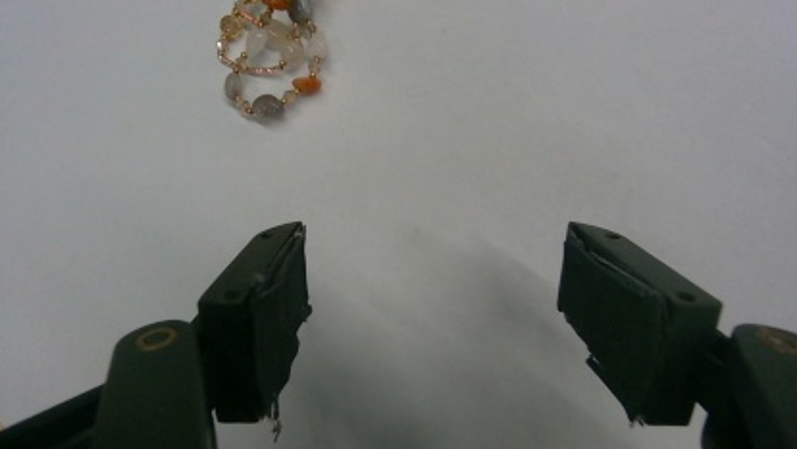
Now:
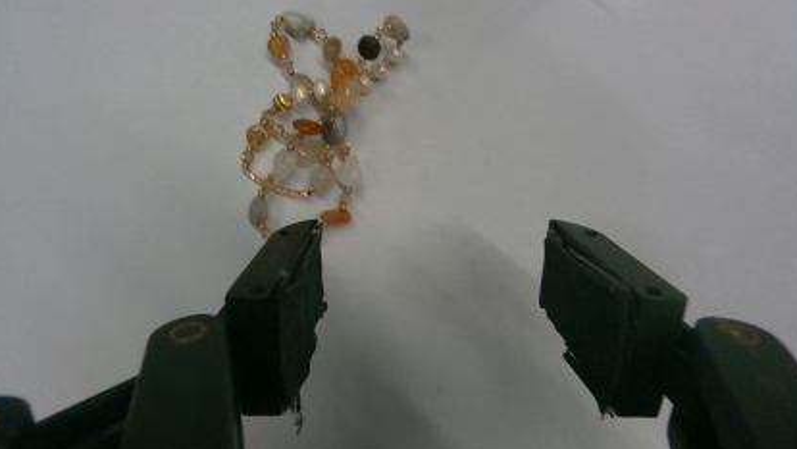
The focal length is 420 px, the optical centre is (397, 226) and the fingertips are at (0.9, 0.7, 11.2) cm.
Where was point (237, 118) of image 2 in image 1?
[211, 6]
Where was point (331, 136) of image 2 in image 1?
[298, 15]
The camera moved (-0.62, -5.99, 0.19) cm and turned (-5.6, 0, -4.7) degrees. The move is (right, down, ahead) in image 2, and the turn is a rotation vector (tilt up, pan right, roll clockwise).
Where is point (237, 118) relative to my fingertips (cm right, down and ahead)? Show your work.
Match in image 1: (211, 6)
Lens distortion: small
Corrected for the turn = (211, 6) rotated by (5.6, 0, 4.7) degrees = (221, -65)
Disparity in y = -65 - 118 = -183 px
Pixels from centre = -65 - 226 = -291 px
Depth = (focal length · move down - pixels from centre · move ahead) / disparity = (420 · (-5.99) - (-291) · 0.19) / (-183) = (-2515.8 - (-55.29)) / (-183) = -2460.51 / (-183) = 13.4 cm
Right of the camera = (x - centre x) · depth / focal length = (237 - 397) · 13.4 / 420 = -5.1 cm
Down from the camera = (y - centre y) · depth / focal length = (118 - 226) · 13.4 / 420 = -3.4 cm
Offset = (right, down, depth) - fingertips = (-5.1, -3.4, 13.4) - (0.9, 0.7, 11.2) = (-6.0, -4.1, 2.2) cm
Between the fingers? no
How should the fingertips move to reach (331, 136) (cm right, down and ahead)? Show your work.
Match in image 1: (298, 15)
Lens distortion: small
Corrected for the turn = (298, 15) rotated by (5.6, 0, 4.7) degrees = (313, -47)
Disparity in y = -47 - 136 = -183 px
Pixels from centre = -47 - 226 = -273 px
Depth = (focal length · move down - pixels from centre · move ahead) / disparity = (420 · (-5.99) - (-273) · 0.19) / (-183) = (-2515.8 - (-51.87)) / (-183) = -2463.93 / (-183) = 13.5 cm
Right of the camera = (x - centre x) · depth / focal length = (331 - 397) · 13.5 / 420 = -2.1 cm
Down from the camera = (y - centre y) · depth / focal length = (136 - 226) · 13.5 / 420 = -2.9 cm
Offset = (right, down, depth) - fingertips = (-2.1, -2.9, 13.5) - (0.9, 0.7, 11.2) = (-3.0, -3.6, 2.3) cm
Between the fingers? no
